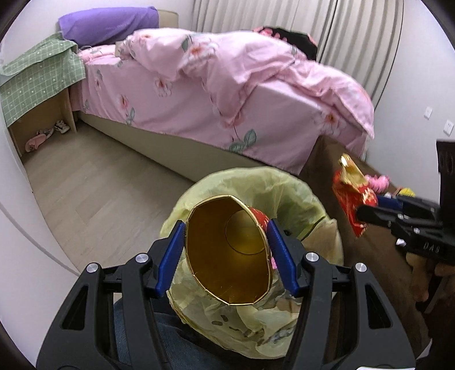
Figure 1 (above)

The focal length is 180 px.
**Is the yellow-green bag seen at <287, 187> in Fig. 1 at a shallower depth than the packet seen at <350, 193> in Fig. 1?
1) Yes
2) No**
2)

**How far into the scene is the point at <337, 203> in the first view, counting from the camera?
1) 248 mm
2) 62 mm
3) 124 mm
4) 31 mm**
1)

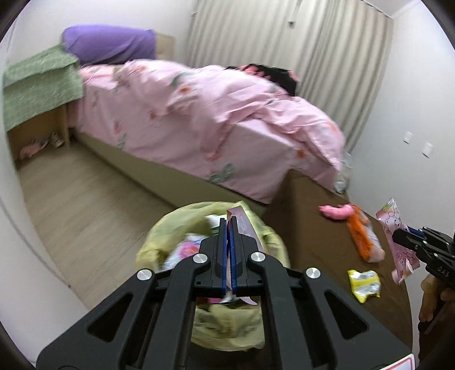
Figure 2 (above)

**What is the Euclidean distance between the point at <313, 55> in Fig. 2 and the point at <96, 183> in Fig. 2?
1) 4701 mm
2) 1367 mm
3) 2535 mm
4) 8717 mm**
3)

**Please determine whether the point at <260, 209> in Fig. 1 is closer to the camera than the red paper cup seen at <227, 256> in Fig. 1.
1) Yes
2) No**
2)

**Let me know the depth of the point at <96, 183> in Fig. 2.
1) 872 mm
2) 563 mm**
1)

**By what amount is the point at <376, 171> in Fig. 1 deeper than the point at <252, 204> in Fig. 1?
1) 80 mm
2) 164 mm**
2)

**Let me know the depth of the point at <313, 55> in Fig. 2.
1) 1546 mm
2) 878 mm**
1)

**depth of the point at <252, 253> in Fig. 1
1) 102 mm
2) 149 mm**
2)

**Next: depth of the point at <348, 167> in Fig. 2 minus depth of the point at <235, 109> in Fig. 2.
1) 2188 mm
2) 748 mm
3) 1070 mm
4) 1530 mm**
3)

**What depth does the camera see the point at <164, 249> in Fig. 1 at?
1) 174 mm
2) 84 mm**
2)

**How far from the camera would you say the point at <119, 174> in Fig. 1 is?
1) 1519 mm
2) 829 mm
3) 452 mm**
2)

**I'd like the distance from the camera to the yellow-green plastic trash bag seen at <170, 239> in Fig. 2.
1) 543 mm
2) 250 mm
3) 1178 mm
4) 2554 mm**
2)

